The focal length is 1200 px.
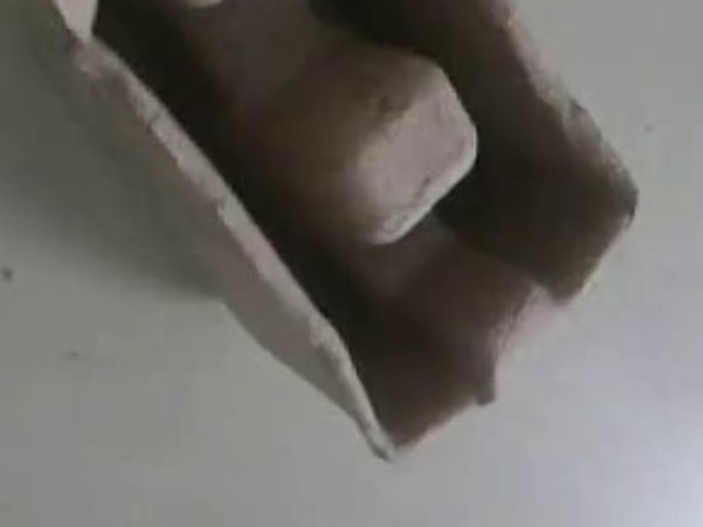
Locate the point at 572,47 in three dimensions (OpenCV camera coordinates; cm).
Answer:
(4.7, -4.6, 25.4)

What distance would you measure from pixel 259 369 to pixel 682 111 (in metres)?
0.12

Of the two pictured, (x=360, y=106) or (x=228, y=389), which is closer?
(x=360, y=106)

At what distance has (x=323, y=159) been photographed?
17.3 cm

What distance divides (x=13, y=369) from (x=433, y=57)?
0.09 metres

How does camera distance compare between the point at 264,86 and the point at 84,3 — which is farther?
the point at 264,86

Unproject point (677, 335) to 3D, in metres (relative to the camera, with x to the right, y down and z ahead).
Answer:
(0.078, 0.017, 0.292)

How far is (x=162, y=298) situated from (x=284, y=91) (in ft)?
0.18

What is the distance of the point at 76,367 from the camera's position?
20.8 centimetres

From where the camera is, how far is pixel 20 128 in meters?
0.19

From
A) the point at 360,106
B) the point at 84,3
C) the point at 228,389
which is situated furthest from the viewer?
the point at 228,389

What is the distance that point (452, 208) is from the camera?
0.20 meters

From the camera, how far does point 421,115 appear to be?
17.6cm

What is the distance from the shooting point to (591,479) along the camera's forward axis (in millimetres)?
285

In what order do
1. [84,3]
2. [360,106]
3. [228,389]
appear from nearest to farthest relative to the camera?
[84,3]
[360,106]
[228,389]

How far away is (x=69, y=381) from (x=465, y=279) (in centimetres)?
7.0

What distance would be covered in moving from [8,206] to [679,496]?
7.41 inches

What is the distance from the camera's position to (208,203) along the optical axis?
16.3 cm

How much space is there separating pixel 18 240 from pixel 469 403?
78mm

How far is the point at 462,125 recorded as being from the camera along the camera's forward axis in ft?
0.59

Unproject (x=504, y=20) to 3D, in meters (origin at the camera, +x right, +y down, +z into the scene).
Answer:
(0.023, -0.037, 0.181)

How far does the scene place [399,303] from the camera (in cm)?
19.6
